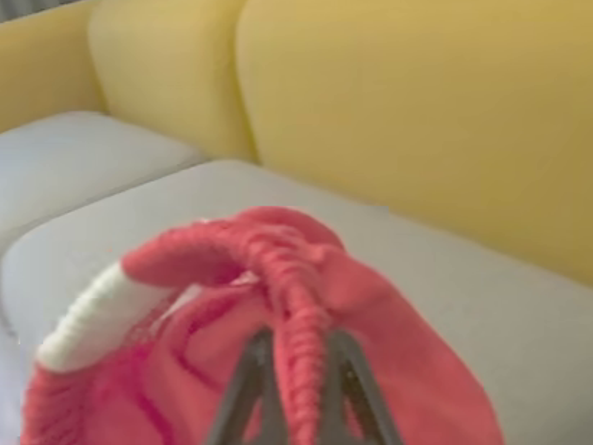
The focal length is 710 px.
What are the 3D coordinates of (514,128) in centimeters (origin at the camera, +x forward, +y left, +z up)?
(87.8, -26.7, 11.4)

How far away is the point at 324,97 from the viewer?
49.97 inches

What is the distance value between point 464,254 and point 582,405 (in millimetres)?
306

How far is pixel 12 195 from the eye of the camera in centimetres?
163.5

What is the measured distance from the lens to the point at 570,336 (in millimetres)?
704

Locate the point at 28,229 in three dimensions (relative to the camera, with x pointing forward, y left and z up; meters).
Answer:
(1.466, 0.557, -0.016)

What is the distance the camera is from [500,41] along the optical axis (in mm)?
868

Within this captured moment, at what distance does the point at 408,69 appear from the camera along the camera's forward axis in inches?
40.78

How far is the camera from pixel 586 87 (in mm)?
769

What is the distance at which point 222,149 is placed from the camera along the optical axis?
1.721m

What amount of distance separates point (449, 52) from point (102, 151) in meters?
1.088

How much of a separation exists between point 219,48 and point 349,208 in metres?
0.652

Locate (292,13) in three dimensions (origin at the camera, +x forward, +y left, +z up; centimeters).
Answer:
(131.7, 0.6, 37.5)

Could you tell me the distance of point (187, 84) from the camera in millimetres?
1783

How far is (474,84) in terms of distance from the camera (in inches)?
36.09
